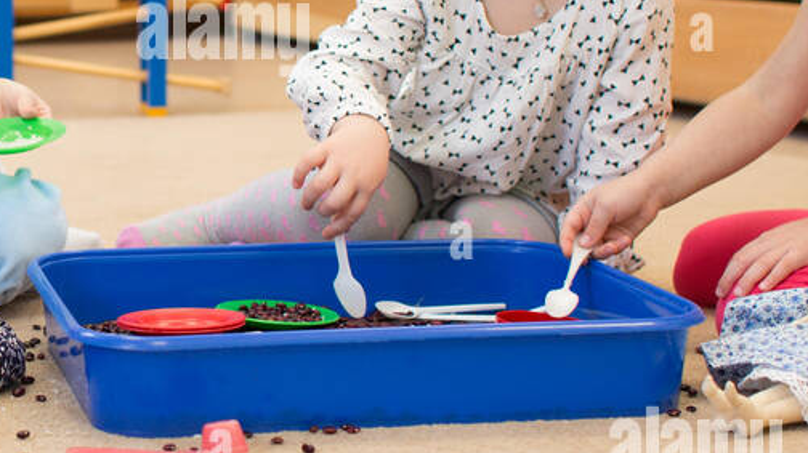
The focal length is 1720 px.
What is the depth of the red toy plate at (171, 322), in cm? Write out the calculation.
Edge pixels: (114, 321), (245, 321)
Physical size across the line of sight ≈ 9.3 cm
Size in pixels = 245 - 114 = 131 px
Distance = focal length * physical size / size in pixels = 1720 * 9.3 / 131 = 122.1 cm
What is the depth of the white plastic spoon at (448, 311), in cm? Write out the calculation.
Edge pixels: (374, 307), (503, 310)
Physical size across the line of sight ≈ 9.6 cm
Size in pixels = sqrt((503 - 374)^2 + (310 - 307)^2) = 129 px
Distance = focal length * physical size / size in pixels = 1720 * 9.6 / 129 = 128.0 cm
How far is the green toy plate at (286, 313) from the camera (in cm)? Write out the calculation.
Edge pixels: (217, 309), (332, 309)
Physical size across the line of sight ≈ 8.3 cm
Size in pixels = 332 - 217 = 115 px
Distance = focal length * physical size / size in pixels = 1720 * 8.3 / 115 = 124.1 cm
